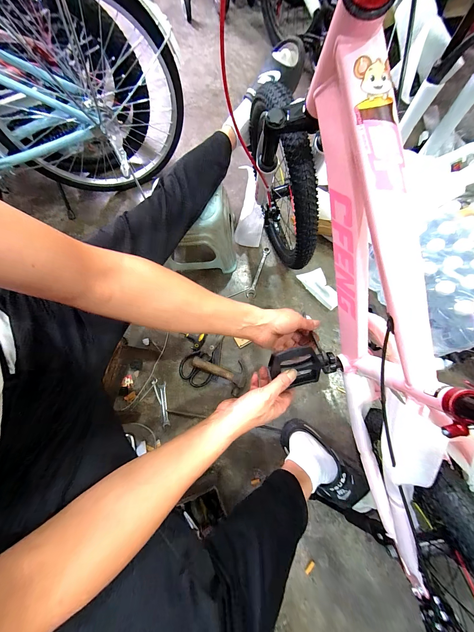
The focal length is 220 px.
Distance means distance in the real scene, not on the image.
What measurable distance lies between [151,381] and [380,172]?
74.5 cm

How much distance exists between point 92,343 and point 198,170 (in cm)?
50.0

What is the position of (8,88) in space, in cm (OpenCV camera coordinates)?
(-56.4, -56.1, 55.2)

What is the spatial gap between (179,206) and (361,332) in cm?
50.5

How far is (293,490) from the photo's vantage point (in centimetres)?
45.3

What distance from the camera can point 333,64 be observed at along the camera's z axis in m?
0.250

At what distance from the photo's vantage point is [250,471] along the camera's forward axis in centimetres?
63.5

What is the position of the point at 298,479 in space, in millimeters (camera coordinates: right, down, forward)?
(129, 344, 473)

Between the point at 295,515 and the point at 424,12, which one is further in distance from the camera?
the point at 424,12

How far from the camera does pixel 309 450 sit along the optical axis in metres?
0.562

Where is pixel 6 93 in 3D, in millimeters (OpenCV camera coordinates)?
(-586, -563, 568)

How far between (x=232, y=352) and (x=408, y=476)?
515 mm

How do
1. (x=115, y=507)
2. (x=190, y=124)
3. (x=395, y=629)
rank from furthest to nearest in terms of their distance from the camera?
(x=190, y=124) > (x=395, y=629) > (x=115, y=507)

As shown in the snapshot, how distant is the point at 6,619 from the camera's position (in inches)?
6.91

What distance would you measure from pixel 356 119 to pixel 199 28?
1862mm

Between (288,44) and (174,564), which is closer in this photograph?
(174,564)

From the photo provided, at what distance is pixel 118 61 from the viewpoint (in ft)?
2.419

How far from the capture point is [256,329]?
393 mm

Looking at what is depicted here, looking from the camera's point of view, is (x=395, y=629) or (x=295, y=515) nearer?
(x=295, y=515)

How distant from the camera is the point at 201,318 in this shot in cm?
35.0

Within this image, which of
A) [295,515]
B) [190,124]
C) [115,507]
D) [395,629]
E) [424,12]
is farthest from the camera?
[190,124]

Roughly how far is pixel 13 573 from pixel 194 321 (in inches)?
11.69

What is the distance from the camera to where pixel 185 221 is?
55.9 cm
